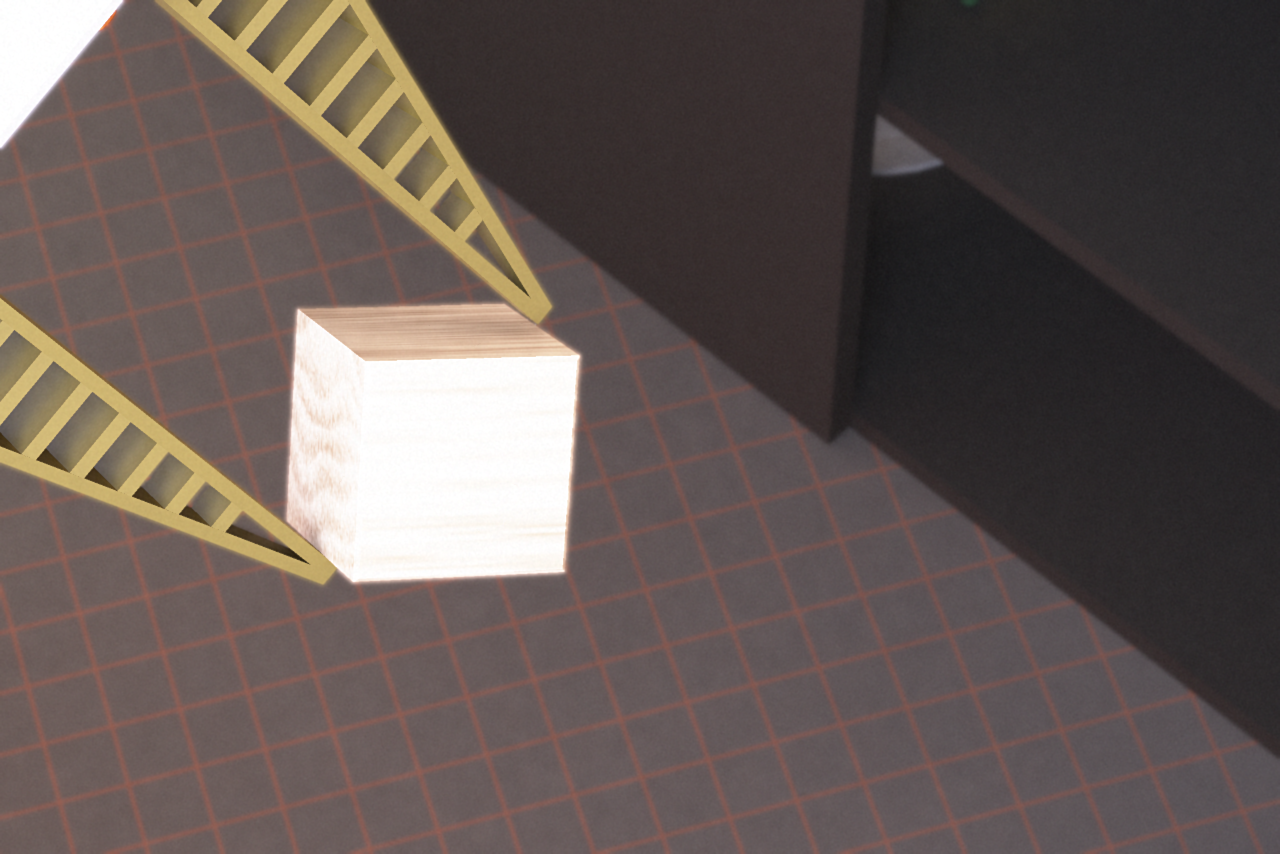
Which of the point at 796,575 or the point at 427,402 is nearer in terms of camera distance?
the point at 427,402

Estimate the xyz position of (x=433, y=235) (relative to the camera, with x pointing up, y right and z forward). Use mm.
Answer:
(30, -32, 731)

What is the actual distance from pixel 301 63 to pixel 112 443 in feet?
0.218

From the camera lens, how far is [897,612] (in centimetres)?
195.5

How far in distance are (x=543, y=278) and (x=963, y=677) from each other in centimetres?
27.1

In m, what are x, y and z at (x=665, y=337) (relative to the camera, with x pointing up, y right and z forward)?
(0.039, 0.011, 2.034)

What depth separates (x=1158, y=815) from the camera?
1.901 m

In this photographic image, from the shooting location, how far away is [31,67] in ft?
2.211

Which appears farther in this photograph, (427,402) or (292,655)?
(292,655)

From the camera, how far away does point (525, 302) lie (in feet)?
2.421

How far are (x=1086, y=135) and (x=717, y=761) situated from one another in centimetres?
30.7

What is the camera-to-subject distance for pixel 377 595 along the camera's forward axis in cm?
195.7

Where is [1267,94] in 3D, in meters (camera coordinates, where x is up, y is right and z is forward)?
(0.130, 0.246, 1.820)

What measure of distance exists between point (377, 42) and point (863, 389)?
4.263 ft

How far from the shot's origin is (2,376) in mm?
710

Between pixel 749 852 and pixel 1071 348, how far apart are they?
0.282 meters

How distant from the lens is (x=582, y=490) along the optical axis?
1.988 m

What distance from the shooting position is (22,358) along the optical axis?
2.324 ft

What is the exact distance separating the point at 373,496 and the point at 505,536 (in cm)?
2.4

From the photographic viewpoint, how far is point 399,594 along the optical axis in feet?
6.422

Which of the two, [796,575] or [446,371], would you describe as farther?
[796,575]
